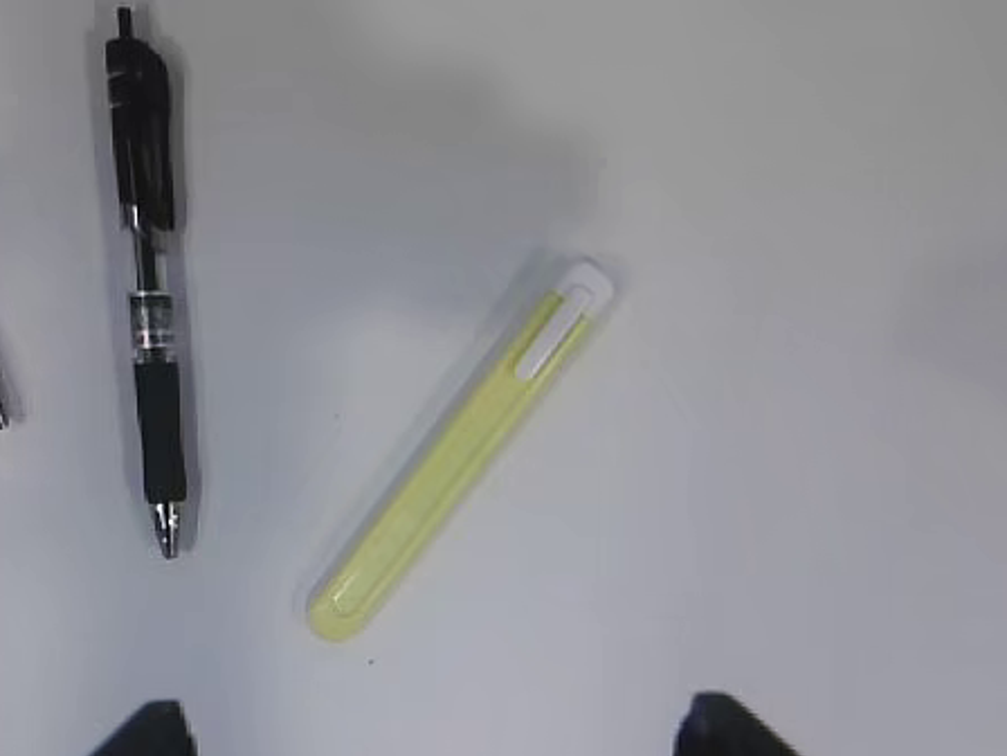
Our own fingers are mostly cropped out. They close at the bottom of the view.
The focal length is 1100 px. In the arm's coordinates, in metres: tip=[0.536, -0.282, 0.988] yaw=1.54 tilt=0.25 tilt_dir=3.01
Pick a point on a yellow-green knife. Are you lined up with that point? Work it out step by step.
Yellow-green knife: pixel (459, 451)
Where the gripper would land: (398, 466)
Gap right in the image ≈ 0.017 m
Gap up in the image ≈ 0.006 m
Image right, in the arm's axes = (cos(yaw), sin(yaw)) = (cos(1.54), sin(1.54)) = (0.031, 1.000)
Image up, in the arm's axes = (-sin(yaw), cos(yaw)) = (-1.000, 0.031)
Move = gap right * image right + gap up * image up = 0.017 * (0.031, 1.000) + 0.006 * (-1.000, 0.031) = (-0.005, 0.017) m
Target = tip + move = (0.536, -0.282) + (-0.005, 0.017) = (0.531, -0.265) m
Distance to move = sqrt((-0.005)^2 + 0.017^2) = 0.018 m
Lined up (within 0.02 m)? 0.018 < 0.02, so yes
